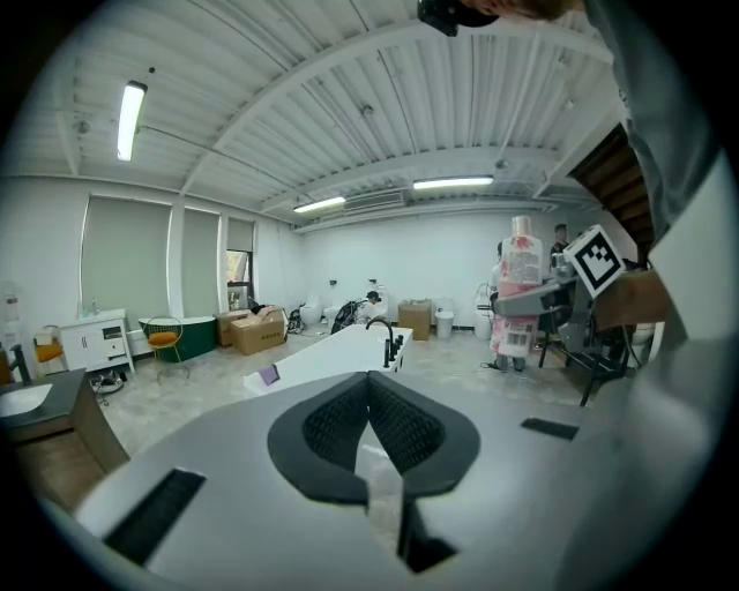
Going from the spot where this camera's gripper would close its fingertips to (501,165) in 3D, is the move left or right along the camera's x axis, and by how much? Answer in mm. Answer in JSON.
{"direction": "right", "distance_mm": 1551}

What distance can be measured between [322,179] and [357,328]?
236.7 cm

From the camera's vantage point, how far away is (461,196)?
10.098 feet

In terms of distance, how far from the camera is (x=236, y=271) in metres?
3.16

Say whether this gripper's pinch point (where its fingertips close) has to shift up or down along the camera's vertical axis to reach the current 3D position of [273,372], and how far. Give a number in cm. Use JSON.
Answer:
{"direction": "down", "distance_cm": 45.2}

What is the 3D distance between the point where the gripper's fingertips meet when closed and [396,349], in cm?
114.1

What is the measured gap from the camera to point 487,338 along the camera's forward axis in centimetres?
265.5

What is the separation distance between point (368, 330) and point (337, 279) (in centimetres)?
259.6

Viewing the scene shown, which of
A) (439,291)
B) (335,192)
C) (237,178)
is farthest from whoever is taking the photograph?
(439,291)

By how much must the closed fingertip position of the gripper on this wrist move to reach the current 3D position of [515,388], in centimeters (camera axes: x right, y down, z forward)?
(150.1, 93.1, 121.1)

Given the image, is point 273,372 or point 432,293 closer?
point 273,372

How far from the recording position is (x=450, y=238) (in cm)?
323.3

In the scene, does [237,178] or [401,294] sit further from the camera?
[401,294]

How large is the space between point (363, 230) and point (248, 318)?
299.9cm

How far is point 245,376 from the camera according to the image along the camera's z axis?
1.64m

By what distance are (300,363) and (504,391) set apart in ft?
6.25

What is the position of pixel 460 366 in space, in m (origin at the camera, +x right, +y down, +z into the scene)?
(1.141, 0.919, 1.909)

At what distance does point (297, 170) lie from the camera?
7.174ft

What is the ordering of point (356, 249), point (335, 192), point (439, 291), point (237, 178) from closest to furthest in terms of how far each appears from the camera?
1. point (237, 178)
2. point (335, 192)
3. point (439, 291)
4. point (356, 249)

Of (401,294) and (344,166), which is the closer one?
(344,166)

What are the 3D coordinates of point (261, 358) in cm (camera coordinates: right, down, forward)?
(-149.9, 92.9, 213.1)

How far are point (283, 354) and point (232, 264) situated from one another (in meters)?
2.30

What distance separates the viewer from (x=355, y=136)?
1.60 metres

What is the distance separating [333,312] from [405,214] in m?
2.62

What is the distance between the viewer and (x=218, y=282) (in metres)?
2.66

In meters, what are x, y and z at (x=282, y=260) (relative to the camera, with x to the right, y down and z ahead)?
(-2.127, -0.805, 4.005)

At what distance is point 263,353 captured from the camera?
7.466 feet
